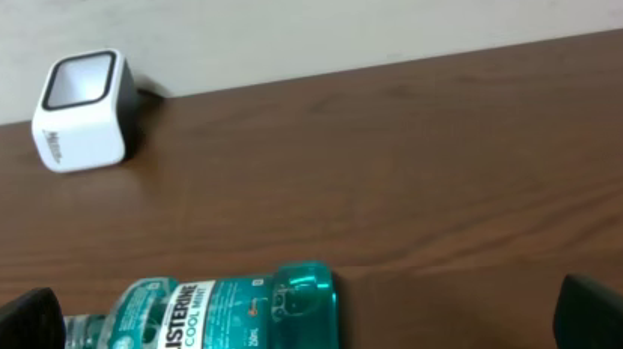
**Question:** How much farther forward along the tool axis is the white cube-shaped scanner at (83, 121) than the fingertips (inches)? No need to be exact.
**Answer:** 14 in more.

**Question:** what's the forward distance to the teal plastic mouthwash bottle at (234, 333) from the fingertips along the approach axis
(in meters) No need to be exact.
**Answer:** 0.12 m forward.

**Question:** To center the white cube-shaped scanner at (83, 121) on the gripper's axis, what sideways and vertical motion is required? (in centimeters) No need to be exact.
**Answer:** In the end effector's frame, pointing the fingers straight at the white cube-shaped scanner at (83, 121) calls for a shift of 21 cm to the left and 10 cm down.

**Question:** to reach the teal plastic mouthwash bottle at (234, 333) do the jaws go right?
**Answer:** no

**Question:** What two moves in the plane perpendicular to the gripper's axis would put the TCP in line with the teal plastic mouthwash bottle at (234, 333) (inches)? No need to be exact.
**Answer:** Move the gripper 1 in to the left and 5 in down.

